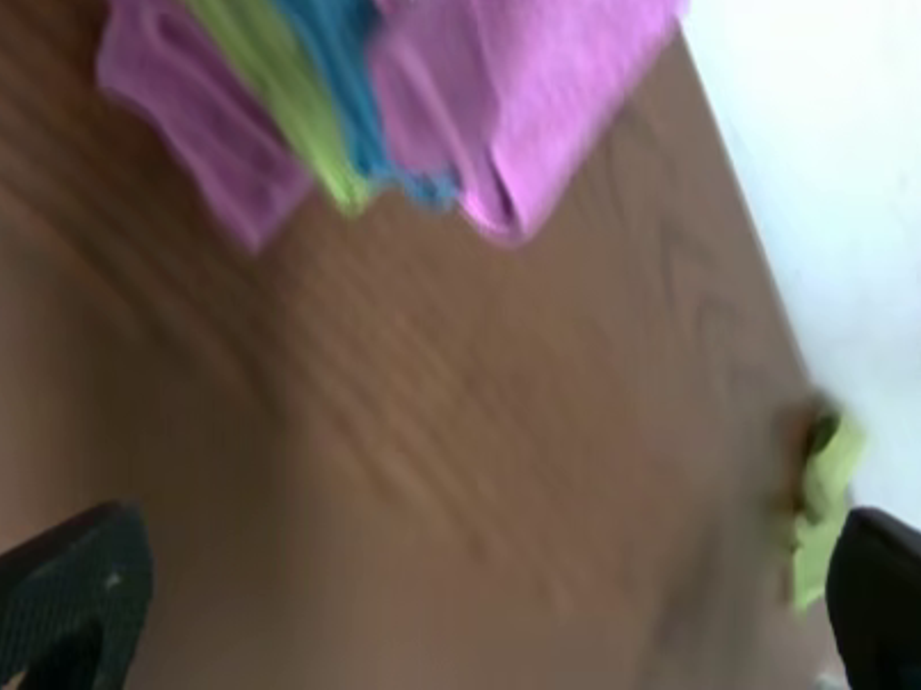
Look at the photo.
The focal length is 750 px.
### Exercise: find the lateral displacement from the fingertips to the purple cloth located at (510, 58). Tell me briefly.
Estimate: 0.3 inches to the right.

### How far from the camera would you say the purple cloth located at (510, 58) is? Tell me briefly.
7.1 inches from the camera.

### Does the hand have to go higher or lower in its camera image to point at the purple cloth located at (510, 58)? Tell me briefly.
Up, toward the purple cloth located at (510, 58).

